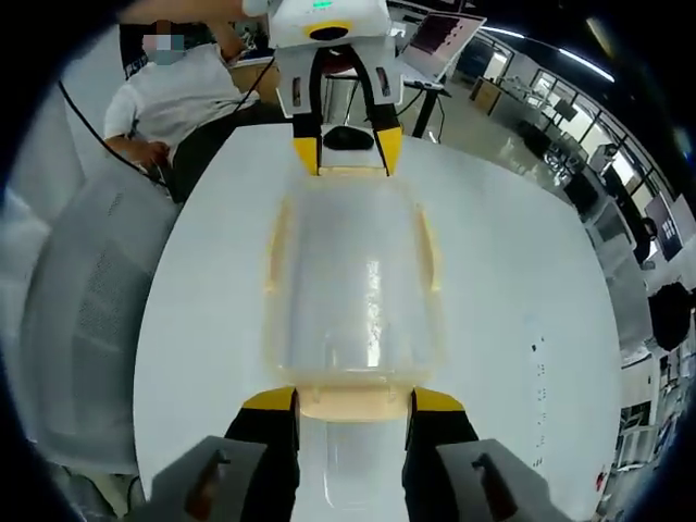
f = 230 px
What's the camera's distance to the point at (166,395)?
Approximately 18.3 cm

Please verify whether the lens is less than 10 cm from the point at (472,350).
No

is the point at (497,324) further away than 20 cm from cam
Yes

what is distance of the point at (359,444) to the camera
Approximately 19.8 cm

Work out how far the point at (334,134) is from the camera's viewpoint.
Approximately 38.2 cm

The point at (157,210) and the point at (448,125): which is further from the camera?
The point at (448,125)

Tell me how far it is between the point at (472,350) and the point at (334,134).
Approximately 43.7 cm

